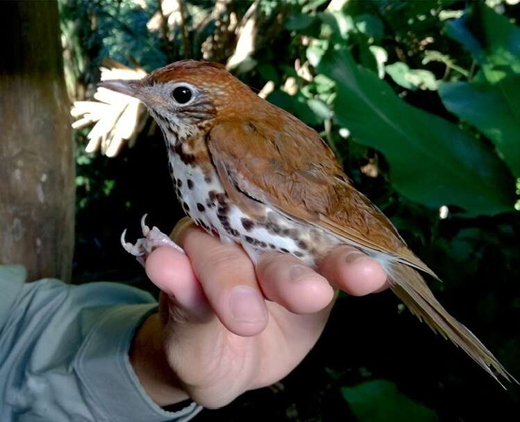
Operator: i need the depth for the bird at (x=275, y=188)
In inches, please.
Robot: 11.8
